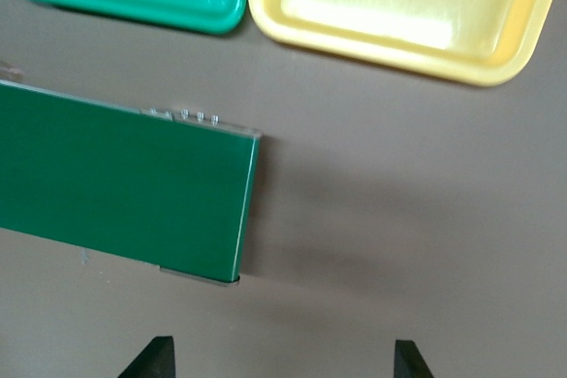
What's the left-right separation from the fingertips to the tray near <470, 30>?
1. 165 mm right
2. 165 mm left
Answer: 1. 165 mm right
What is the depth value of the tray near <470, 30>?
1. 357 mm
2. 562 mm
Answer: 1. 357 mm
